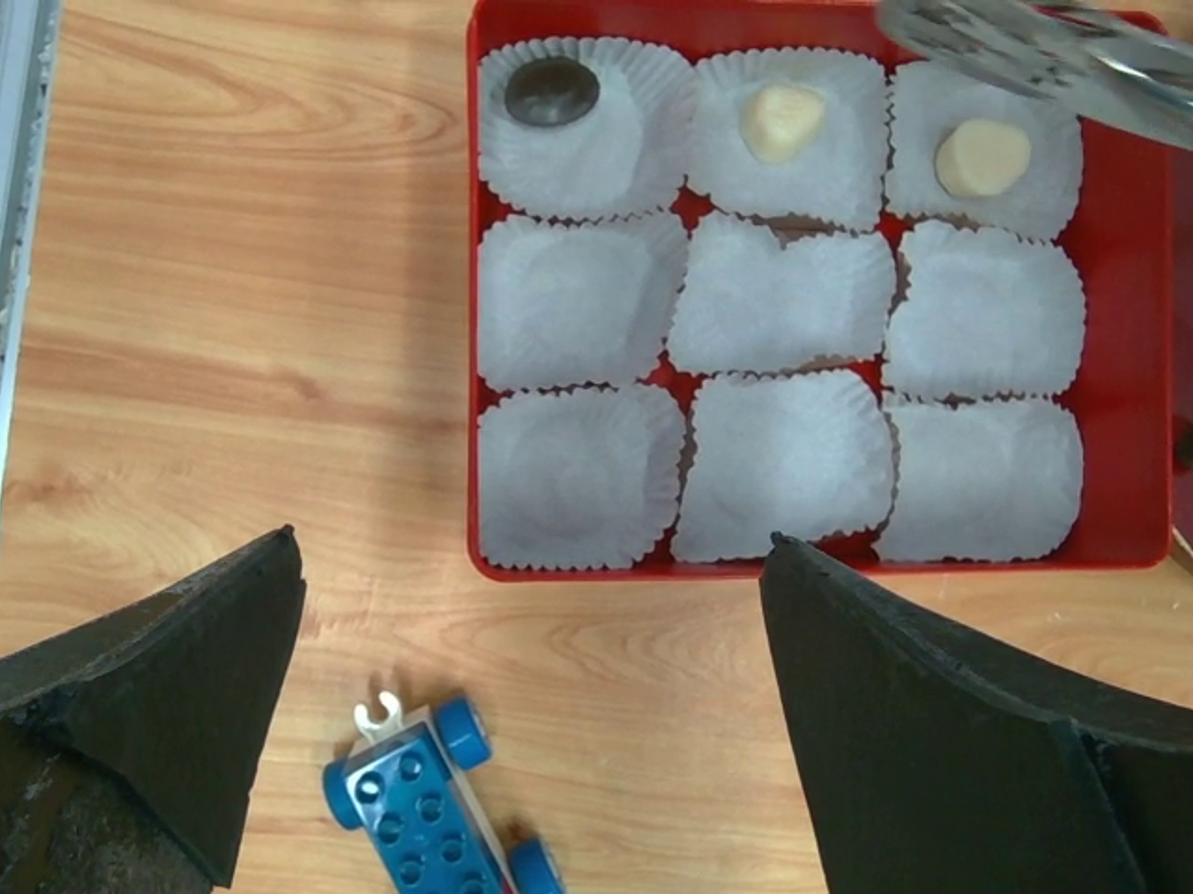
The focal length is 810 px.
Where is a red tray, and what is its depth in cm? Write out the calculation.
Position in the image: (1145, 373)
Edges: (474, 290), (1169, 290)
Size in the image = 1169 - 474 = 695 px
Physical size ≈ 25.5 cm
Distance = focal length · physical size / size in the image = 810 · 25.5 / 695 = 29.7 cm
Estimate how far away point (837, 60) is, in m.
0.314
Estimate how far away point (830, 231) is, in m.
0.315
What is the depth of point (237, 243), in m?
0.320
